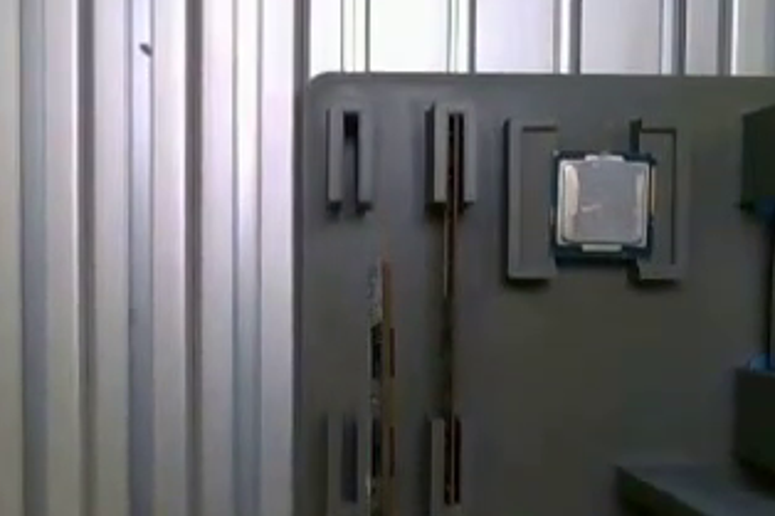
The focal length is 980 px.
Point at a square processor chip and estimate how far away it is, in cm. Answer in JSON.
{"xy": [598, 188], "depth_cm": 34.1}
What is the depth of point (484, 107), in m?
0.35
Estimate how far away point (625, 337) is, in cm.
35.6
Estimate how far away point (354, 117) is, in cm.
33.6
